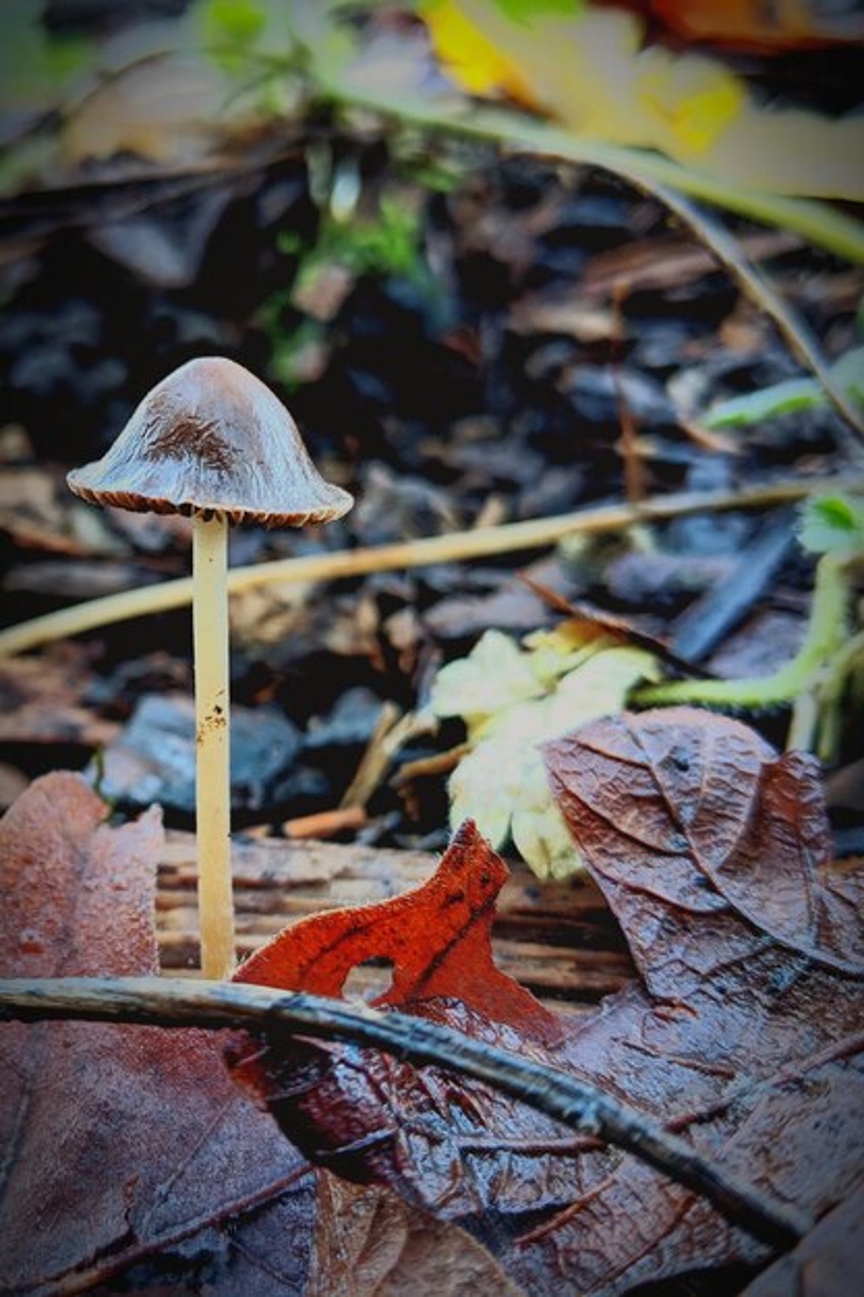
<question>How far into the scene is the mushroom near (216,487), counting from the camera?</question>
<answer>Relative to the camera, the mushroom near (216,487) sits at a depth of 0.130 m.</answer>
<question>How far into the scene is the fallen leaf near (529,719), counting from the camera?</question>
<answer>Relative to the camera, the fallen leaf near (529,719) sits at a depth of 0.161 m.</answer>
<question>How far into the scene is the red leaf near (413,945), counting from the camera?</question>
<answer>Relative to the camera, the red leaf near (413,945) sits at a depth of 0.124 m.</answer>
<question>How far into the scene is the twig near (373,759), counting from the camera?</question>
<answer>Relative to the camera, the twig near (373,759) sits at a depth of 0.183 m.</answer>
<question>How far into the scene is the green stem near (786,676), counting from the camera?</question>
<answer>Relative to the camera, the green stem near (786,676) sits at a depth of 0.162 m.</answer>
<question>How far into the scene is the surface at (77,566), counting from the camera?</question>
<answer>Relative to the camera, the surface at (77,566) sits at a depth of 0.223 m.</answer>
